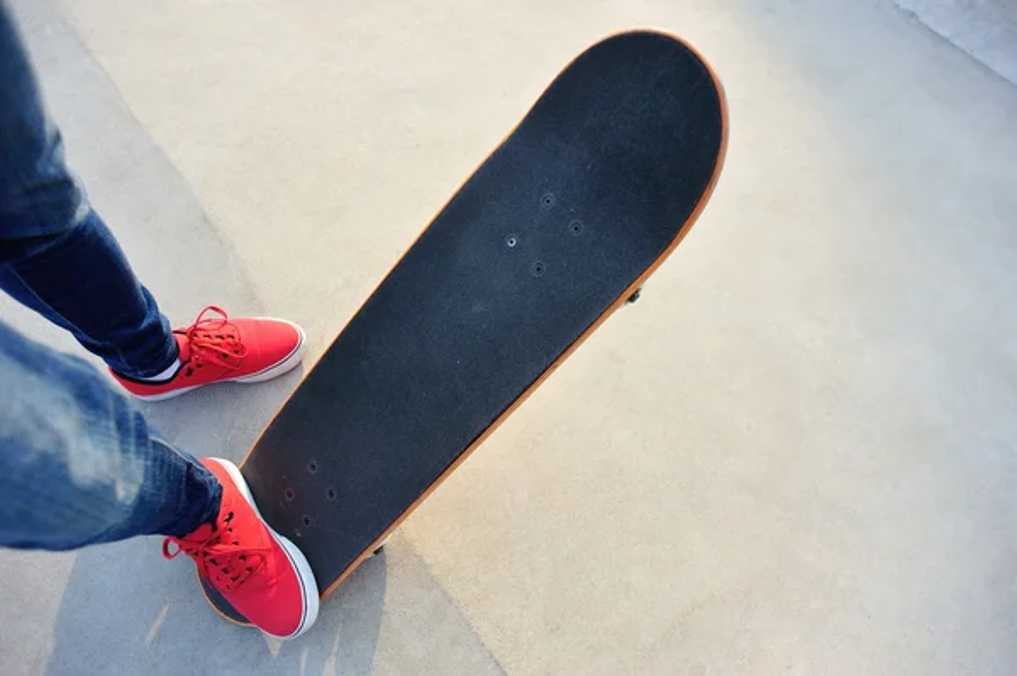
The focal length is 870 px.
Say the depth of the sneaker on ground seen at x=224, y=354. (Unit: mm)
About 1131 millimetres.

Whats the length of the sneaker on ground seen at x=224, y=354
(Unit: mm)
About 250 millimetres.

What's the overall length of the white rubber sole seen at x=290, y=551 in mm?
About 219 millimetres.

Judging by the image, how wide do you think the skateboard is in mm?
About 216 millimetres.

Need depth of the skateboard from the camera. (Unit: mm)
About 1012 millimetres.

will need to grip the white rubber sole seen at x=290, y=551, how wide is it
(Unit: mm)
About 103 millimetres.

What's the sneaker on ground seen at x=224, y=354's width in mm?
About 105 millimetres.

How long does the skateboard measure from end to end in mm?
About 839 millimetres.

